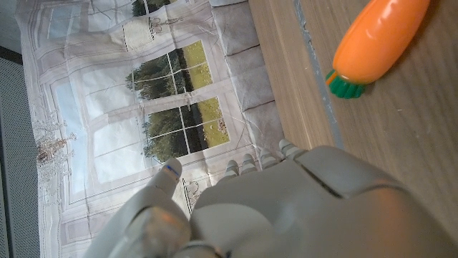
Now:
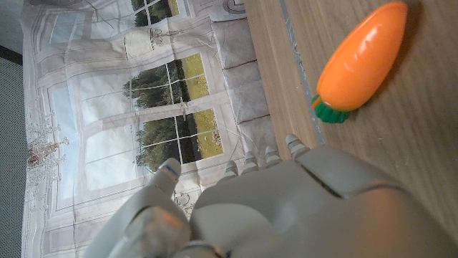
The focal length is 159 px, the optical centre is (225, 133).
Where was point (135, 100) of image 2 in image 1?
[139, 92]
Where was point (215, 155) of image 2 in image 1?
[221, 143]
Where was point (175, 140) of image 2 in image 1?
[181, 130]
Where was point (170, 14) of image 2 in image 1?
[168, 1]
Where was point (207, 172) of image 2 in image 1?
[215, 160]
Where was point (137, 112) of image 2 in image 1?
[142, 104]
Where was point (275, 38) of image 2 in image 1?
[280, 18]
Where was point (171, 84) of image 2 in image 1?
[173, 74]
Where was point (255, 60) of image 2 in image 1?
[258, 45]
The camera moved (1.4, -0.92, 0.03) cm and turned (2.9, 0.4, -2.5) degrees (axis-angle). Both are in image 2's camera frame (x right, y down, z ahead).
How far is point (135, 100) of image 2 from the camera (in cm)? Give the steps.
Same point in image 1: (139, 92)
Lens distortion: small
With the camera's turn undone = (139, 92) rotated by (-2.9, -0.4, 2.5) degrees = (140, 97)
Disparity in x = 140 − 135 = 5 px, too small to triangulate
Depth ≈ 51.8 cm
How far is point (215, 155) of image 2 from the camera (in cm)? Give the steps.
Same point in image 1: (221, 143)
Lens distortion: small
With the camera's turn undone = (221, 143) rotated by (-2.9, -0.4, 2.5) degrees = (219, 151)
Disparity in x = 219 − 215 = 4 px, too small to triangulate
Depth ≈ 47.7 cm
